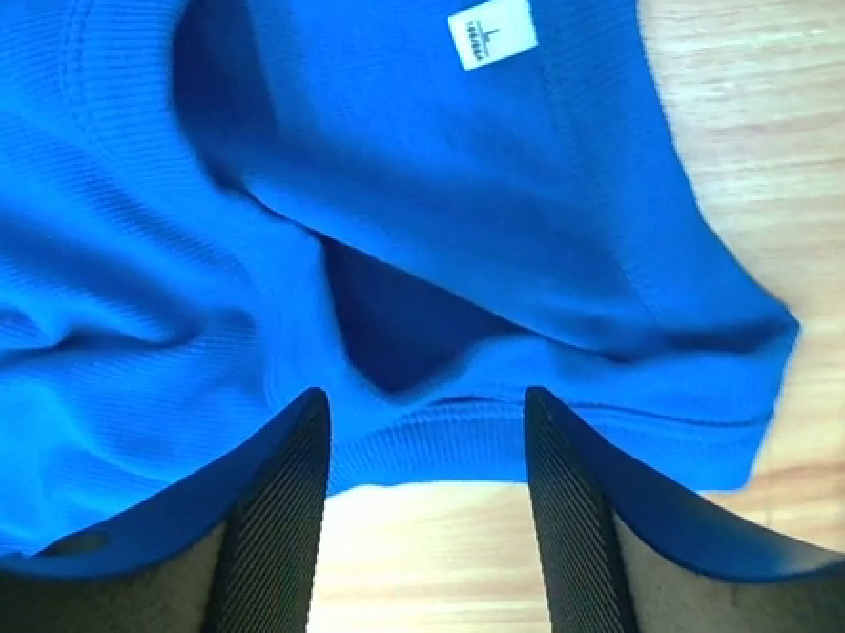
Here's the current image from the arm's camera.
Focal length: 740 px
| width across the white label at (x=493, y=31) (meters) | 0.01 |
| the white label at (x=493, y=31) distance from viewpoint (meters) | 0.15 |
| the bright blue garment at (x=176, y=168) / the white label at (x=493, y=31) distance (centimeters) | 7 |
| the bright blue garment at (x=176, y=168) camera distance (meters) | 0.16 |
